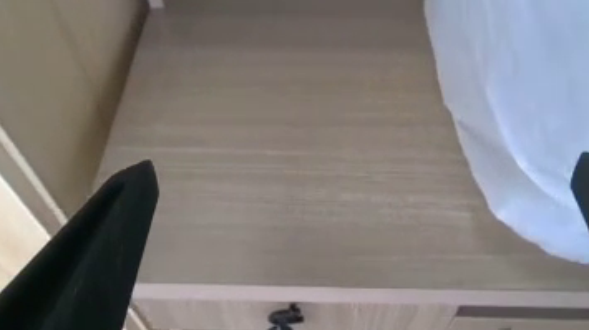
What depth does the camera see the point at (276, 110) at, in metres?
0.521 metres.

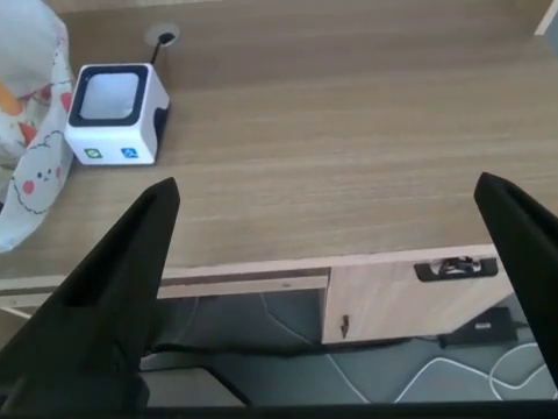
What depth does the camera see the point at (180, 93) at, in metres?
0.521 metres.

